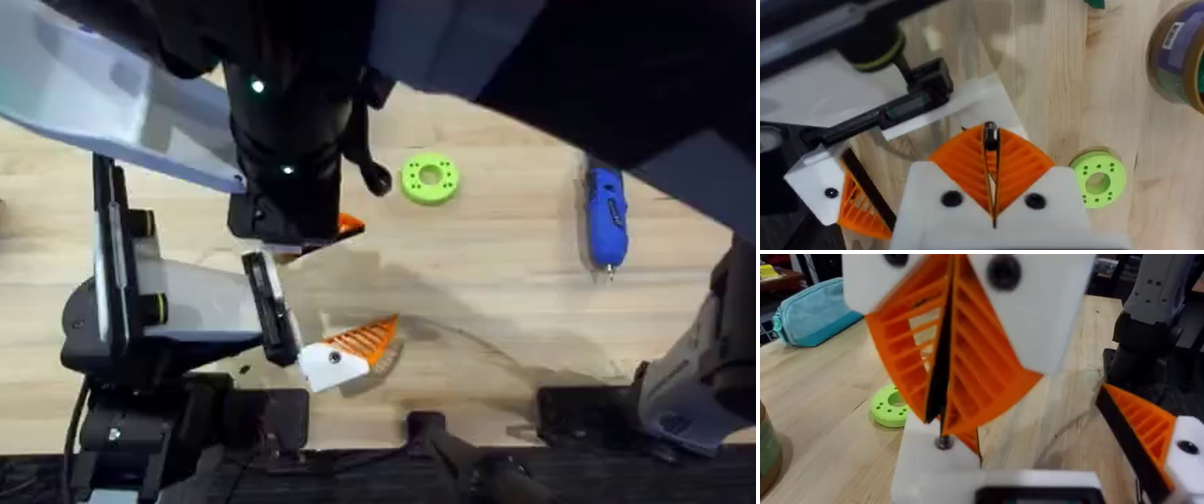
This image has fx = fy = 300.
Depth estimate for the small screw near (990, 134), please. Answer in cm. approx. 18.4cm
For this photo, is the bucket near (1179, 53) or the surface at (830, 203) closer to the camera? the surface at (830, 203)
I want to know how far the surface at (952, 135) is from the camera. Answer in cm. approx. 41.1cm
